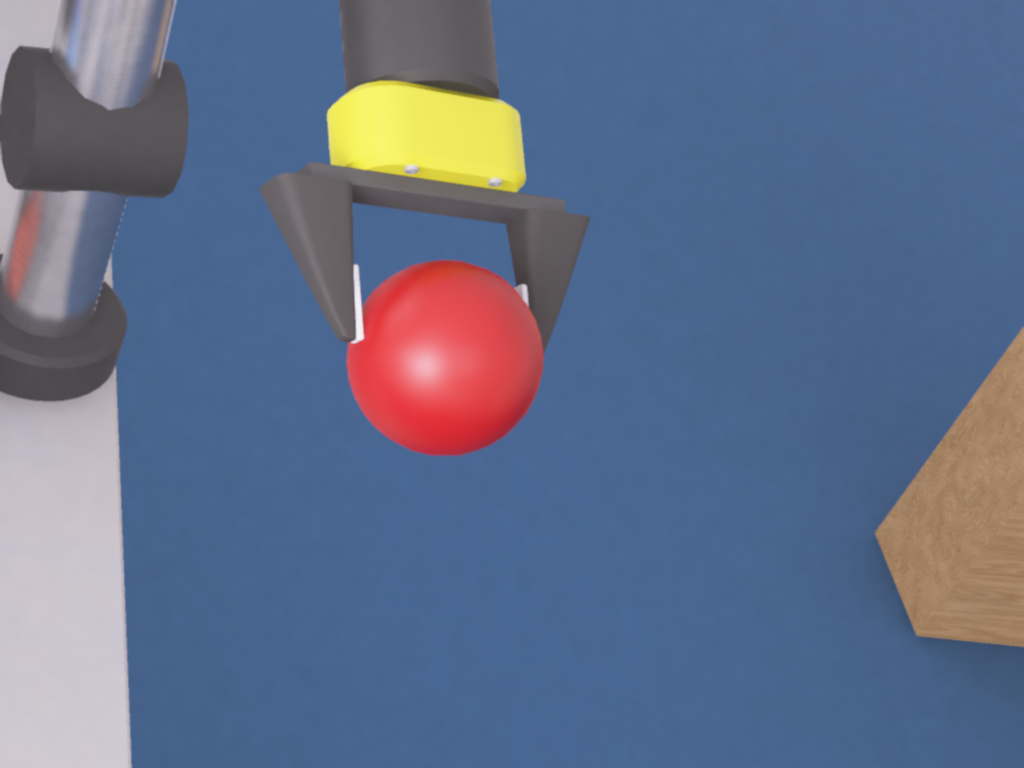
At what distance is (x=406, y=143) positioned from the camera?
2.066 ft

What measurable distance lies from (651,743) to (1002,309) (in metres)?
1.249

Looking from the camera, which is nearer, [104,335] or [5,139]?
[5,139]

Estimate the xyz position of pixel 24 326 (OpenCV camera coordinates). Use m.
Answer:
(-0.275, -0.032, 1.062)

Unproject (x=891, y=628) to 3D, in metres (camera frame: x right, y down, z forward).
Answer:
(0.476, 0.307, 2.360)

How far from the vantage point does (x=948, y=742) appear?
224.8 centimetres

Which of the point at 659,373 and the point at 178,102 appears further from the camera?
the point at 659,373

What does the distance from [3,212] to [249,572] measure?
0.916 metres

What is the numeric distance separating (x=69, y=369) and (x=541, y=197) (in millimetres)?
473

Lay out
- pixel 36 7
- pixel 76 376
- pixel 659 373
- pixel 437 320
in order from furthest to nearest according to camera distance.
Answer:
pixel 659 373
pixel 36 7
pixel 76 376
pixel 437 320

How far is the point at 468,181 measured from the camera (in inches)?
25.66

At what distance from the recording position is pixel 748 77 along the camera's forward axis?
10.751 feet

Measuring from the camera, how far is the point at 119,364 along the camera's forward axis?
7.228 ft

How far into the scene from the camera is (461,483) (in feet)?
7.439

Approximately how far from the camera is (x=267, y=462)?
7.135 feet

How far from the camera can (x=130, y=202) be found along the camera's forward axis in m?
2.424

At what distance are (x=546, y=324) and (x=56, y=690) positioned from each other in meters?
0.405
